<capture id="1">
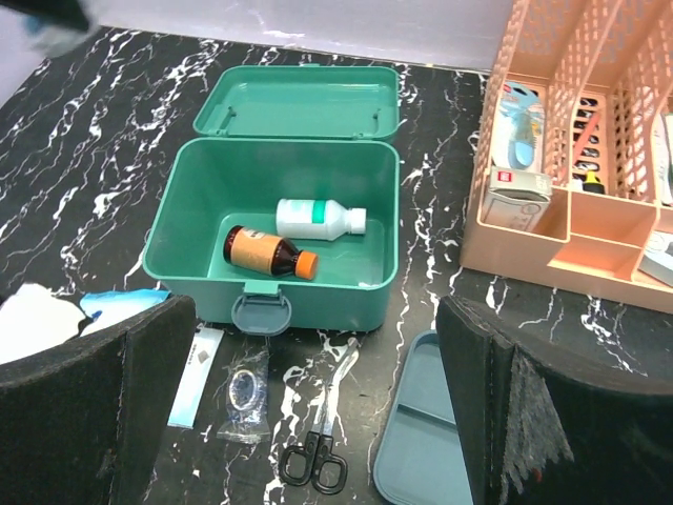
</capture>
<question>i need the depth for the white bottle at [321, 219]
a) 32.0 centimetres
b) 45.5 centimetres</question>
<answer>b)</answer>
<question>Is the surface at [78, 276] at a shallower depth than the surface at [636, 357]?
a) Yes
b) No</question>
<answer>b)</answer>
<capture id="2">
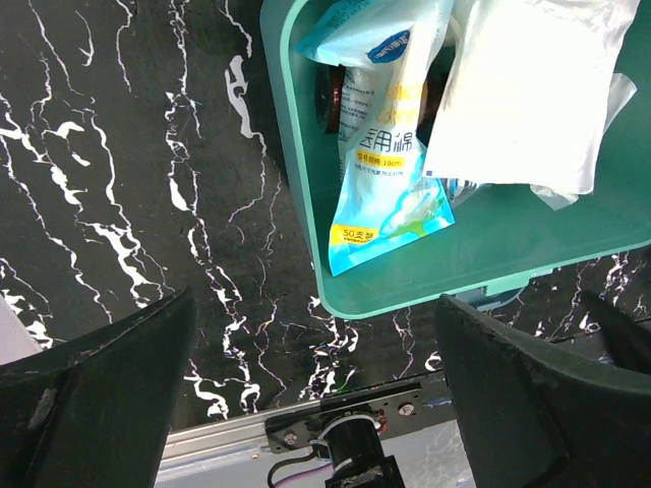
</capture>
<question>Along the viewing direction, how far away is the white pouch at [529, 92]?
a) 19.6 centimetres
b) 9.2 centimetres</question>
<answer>a)</answer>
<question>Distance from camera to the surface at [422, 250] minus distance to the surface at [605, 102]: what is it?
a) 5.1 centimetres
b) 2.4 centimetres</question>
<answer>a)</answer>
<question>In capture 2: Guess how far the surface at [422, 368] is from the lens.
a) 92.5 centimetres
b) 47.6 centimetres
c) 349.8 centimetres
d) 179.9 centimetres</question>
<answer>b)</answer>
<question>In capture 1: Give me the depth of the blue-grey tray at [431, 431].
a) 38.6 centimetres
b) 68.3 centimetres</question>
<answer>a)</answer>
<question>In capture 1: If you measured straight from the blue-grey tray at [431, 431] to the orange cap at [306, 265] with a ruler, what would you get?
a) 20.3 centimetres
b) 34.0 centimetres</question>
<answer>a)</answer>
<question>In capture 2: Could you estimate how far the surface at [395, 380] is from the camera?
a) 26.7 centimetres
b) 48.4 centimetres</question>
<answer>b)</answer>
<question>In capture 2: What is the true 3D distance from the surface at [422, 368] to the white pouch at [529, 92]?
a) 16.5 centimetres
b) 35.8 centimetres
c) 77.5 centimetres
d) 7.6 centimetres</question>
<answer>b)</answer>
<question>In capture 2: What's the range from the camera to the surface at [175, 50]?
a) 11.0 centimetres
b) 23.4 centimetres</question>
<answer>b)</answer>
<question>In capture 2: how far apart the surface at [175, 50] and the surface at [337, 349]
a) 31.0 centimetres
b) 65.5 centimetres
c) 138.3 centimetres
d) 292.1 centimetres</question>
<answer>a)</answer>
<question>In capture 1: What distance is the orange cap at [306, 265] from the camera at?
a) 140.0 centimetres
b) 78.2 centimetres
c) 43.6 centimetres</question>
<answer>c)</answer>
